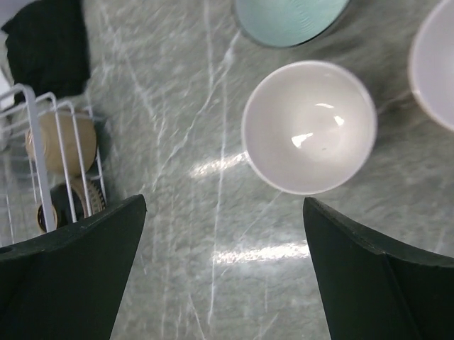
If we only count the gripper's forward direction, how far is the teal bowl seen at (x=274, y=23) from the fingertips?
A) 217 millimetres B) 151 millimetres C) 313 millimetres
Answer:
A)
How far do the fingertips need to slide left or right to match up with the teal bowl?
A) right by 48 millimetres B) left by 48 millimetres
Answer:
A)
